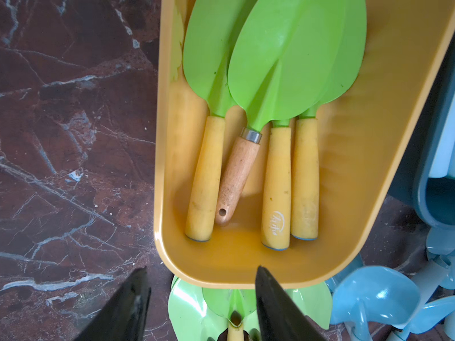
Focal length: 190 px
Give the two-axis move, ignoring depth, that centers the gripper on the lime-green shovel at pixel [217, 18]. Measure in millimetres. 12 mm to the right and 117 mm up in the tool frame.
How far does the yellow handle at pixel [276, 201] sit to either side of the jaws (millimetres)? Roughly 65 mm to the right for the yellow handle at pixel [276, 201].
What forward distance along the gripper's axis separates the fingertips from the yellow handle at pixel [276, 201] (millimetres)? That'd be 73 mm.
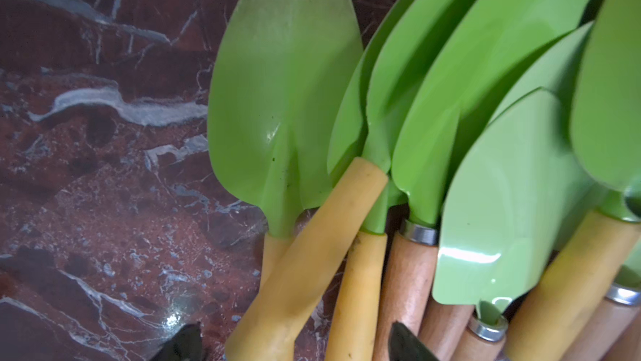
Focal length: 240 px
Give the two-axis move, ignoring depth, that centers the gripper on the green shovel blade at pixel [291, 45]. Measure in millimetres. 1 mm to the left and 96 mm up in the tool frame.
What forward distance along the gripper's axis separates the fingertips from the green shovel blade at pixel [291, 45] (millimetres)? That'd be 53 mm.
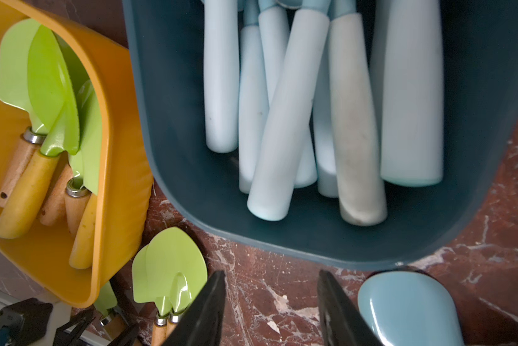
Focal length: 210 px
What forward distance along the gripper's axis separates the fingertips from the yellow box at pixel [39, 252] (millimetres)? That'd be 94 mm.
